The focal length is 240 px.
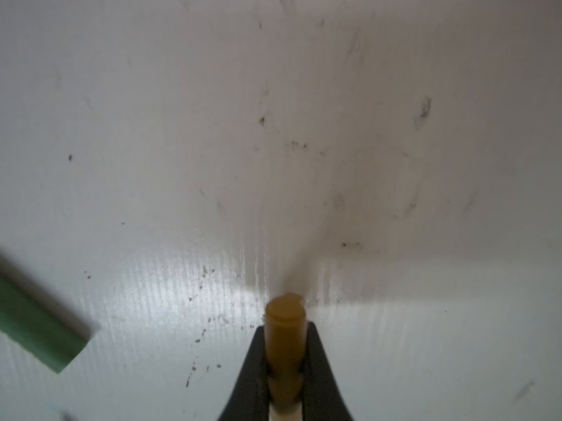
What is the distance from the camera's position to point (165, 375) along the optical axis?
118 millimetres

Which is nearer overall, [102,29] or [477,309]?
[102,29]

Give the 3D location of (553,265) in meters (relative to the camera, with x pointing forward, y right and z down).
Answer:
(0.102, 0.118, 0.022)

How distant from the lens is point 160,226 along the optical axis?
97 millimetres

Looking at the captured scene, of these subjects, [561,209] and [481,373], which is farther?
[481,373]

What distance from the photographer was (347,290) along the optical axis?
10.6cm

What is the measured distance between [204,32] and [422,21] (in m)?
0.074

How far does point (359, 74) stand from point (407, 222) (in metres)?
0.058

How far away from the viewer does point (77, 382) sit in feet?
0.390

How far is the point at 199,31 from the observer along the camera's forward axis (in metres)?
0.079

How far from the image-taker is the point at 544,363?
0.115 m

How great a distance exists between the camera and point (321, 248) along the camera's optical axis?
0.330ft

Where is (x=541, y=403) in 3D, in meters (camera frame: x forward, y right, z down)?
(0.122, 0.134, 0.093)

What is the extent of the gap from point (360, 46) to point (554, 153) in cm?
8.5

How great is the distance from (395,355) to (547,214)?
8.6 cm

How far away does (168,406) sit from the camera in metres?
0.123
